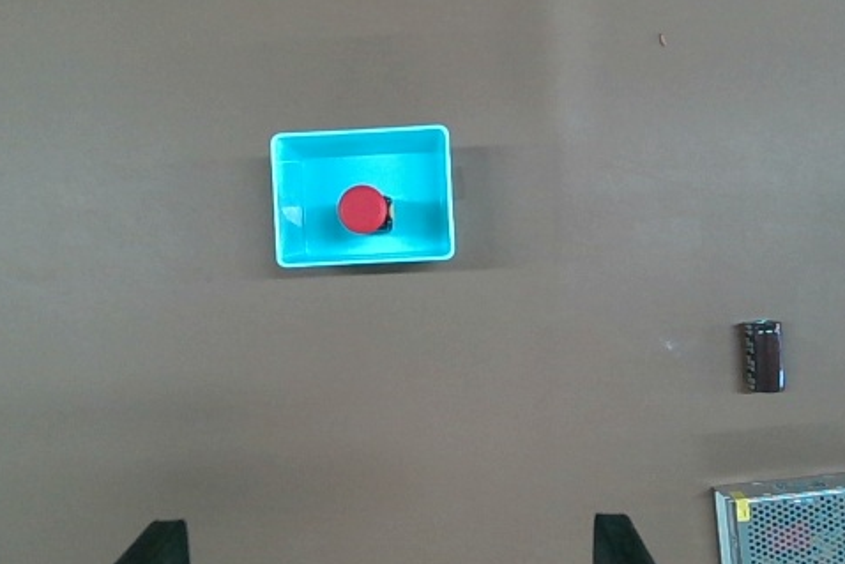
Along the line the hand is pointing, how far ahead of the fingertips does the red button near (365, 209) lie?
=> about 38.5cm
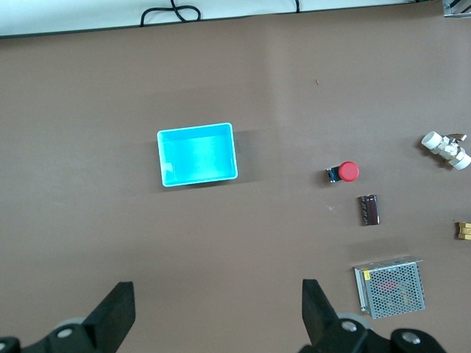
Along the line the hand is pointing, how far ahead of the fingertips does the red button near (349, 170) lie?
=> about 37.8cm
